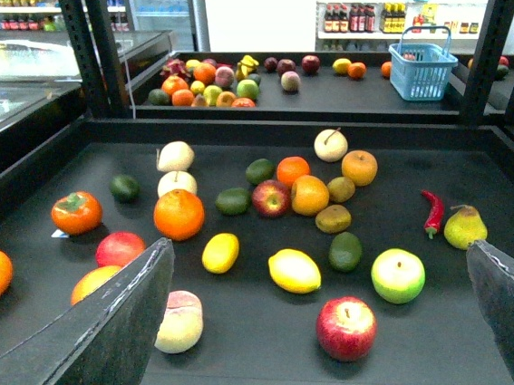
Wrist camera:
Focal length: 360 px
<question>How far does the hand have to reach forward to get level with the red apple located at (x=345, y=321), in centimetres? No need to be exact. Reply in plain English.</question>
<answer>For the fingertips to be even with the red apple located at (x=345, y=321), the arm must advance 25 centimetres.</answer>
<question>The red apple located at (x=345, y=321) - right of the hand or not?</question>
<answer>Yep</answer>
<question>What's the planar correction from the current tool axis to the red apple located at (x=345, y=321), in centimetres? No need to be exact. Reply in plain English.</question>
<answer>To center the red apple located at (x=345, y=321) on the tool axis, the gripper moves 7 centimetres right and 35 centimetres down.</answer>
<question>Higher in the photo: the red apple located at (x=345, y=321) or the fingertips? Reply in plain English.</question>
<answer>In the photo, the fingertips appear higher than the red apple located at (x=345, y=321).</answer>
